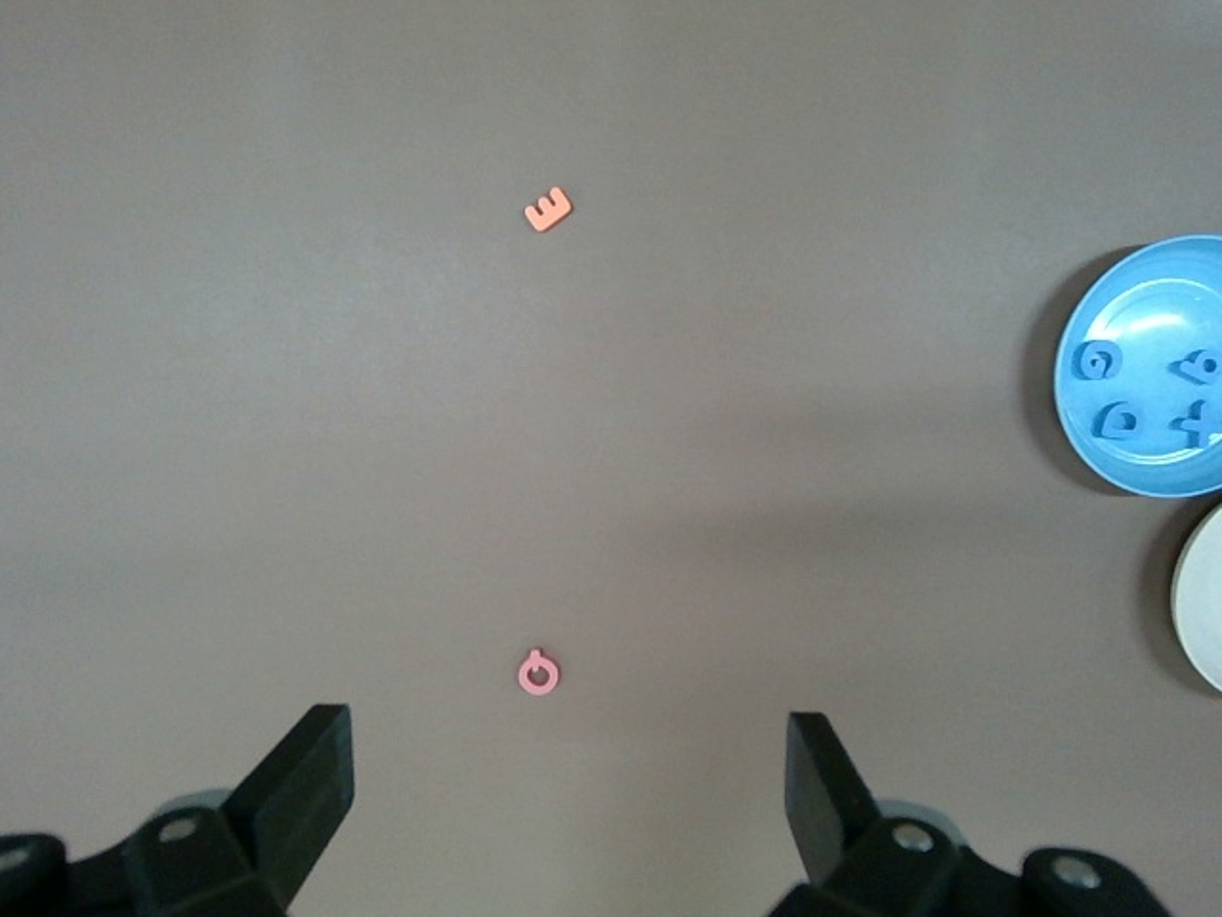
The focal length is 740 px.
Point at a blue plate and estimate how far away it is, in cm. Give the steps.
Location: (1138, 358)
Edge pixels: (1137, 251), (1137, 493)
Apparent span = 493 - 251 = 242 px
True span ~ 18.6 cm
Depth = focal length * true span / apparent span = 740 * 18.6 / 242 = 56.9 cm
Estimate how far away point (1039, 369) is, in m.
0.58
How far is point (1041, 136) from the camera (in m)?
0.56
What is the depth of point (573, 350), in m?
0.58
